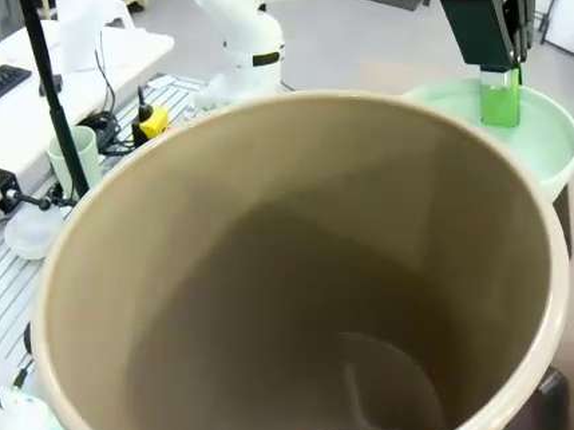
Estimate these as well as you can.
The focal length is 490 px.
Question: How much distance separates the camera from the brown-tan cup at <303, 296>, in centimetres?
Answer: The brown-tan cup at <303, 296> sits about 14.7 centimetres away.

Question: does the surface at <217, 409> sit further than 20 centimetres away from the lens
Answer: No.

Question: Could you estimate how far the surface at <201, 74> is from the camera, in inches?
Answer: 104.5 inches or so.

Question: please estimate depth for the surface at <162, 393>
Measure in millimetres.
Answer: Estimated at 114 millimetres.

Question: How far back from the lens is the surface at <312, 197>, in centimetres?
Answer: Looks like 12.9 centimetres.

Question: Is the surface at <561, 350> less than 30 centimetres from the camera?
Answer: No.

